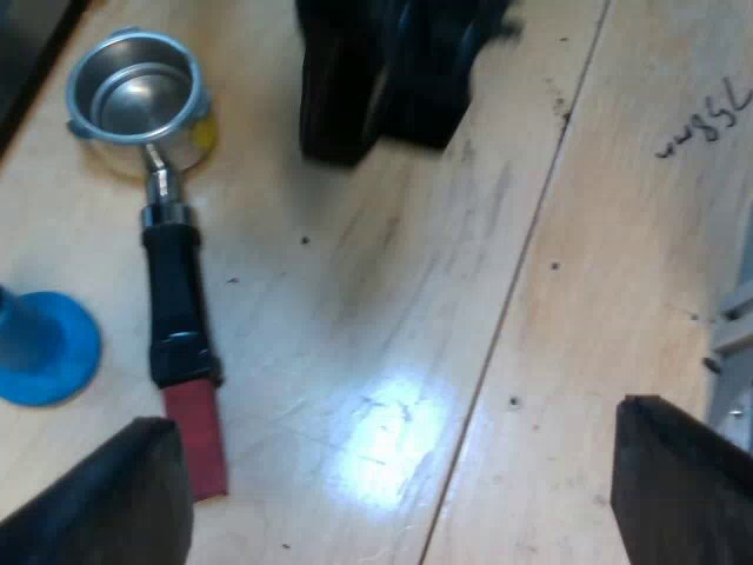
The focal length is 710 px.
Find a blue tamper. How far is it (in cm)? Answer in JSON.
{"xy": [47, 347], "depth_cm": 29.0}
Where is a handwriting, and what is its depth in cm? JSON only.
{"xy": [706, 118], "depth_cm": 37.4}
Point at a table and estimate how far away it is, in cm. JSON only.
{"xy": [388, 353], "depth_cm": 32.8}
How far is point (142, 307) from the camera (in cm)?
32.7
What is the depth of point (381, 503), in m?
0.31
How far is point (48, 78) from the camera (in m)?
0.36
